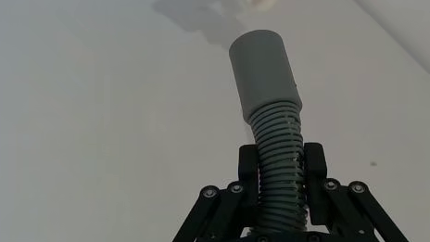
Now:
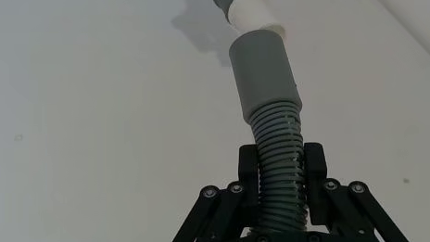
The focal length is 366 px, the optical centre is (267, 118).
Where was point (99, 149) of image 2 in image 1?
[48, 150]
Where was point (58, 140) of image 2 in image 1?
[3, 142]
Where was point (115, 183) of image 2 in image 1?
[67, 184]
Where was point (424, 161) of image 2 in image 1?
[387, 143]
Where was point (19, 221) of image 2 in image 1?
out of view
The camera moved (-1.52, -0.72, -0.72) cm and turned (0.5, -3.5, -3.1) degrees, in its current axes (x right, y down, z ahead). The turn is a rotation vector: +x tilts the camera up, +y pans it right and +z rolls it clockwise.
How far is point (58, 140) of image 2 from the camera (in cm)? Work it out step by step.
In image 1: (3, 142)
Lens distortion: too large to triangulate
Estimated depth ≈ 28.7 cm
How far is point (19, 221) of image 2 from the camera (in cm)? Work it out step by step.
In image 1: out of view, so can't triangulate
Estimated depth ≈ 25.4 cm
